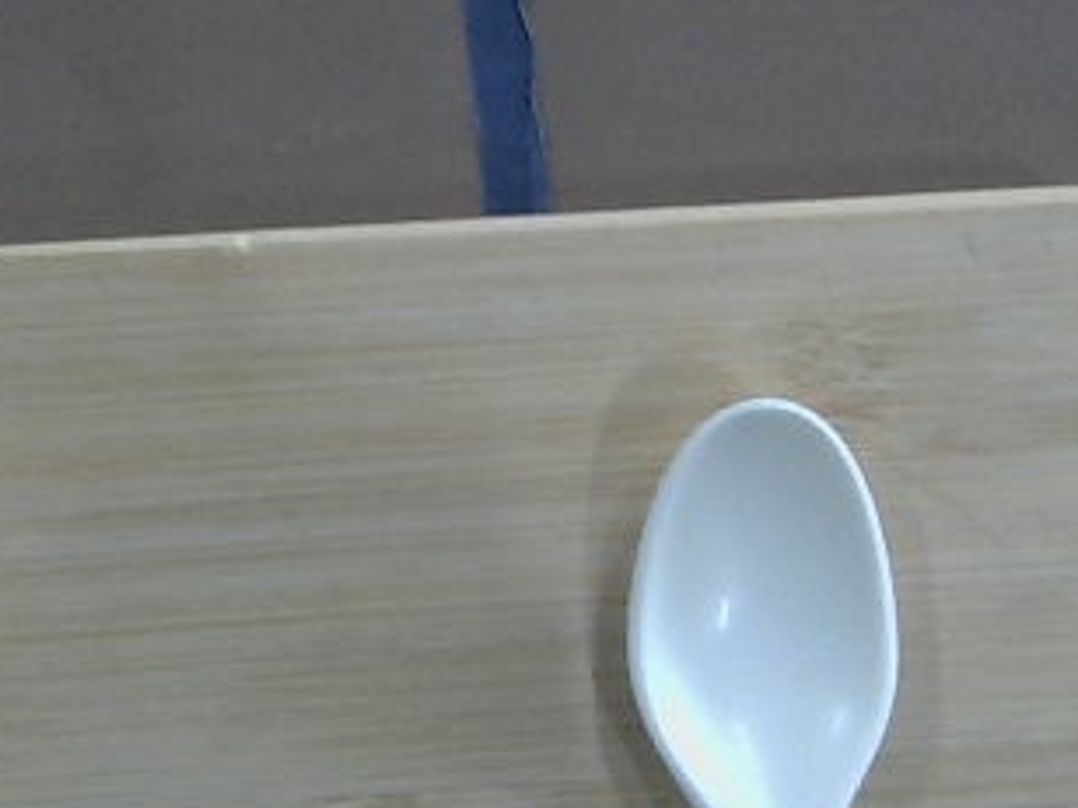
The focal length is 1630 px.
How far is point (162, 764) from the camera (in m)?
0.205
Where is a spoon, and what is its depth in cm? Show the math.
Location: (764, 624)
Opposite edges: (642, 711), (887, 711)
Apparent size = 887 - 642 = 245 px
Actual size ≈ 3.1 cm
Depth = focal length · actual size / apparent size = 1630 · 3.1 / 245 = 20.6 cm
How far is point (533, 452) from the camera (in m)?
0.211
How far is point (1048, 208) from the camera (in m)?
0.217
